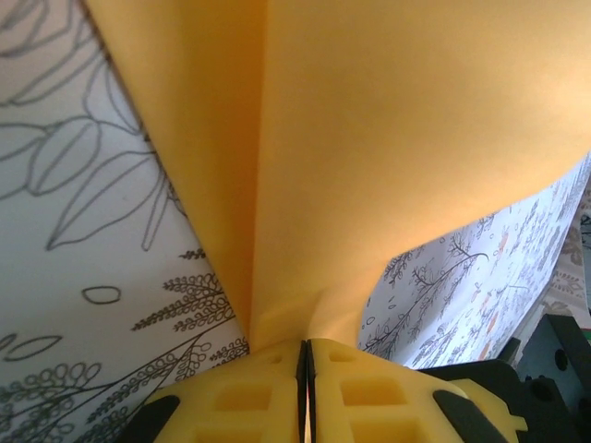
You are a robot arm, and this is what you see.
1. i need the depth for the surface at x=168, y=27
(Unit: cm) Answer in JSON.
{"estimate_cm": 4.5}
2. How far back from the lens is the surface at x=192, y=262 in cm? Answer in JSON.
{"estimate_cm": 6.2}
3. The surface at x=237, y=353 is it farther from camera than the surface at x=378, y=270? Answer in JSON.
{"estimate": false}
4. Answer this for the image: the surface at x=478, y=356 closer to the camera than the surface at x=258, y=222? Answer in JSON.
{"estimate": false}
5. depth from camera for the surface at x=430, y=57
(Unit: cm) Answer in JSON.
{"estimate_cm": 7.4}
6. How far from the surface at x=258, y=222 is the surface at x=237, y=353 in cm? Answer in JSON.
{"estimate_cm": 3.1}
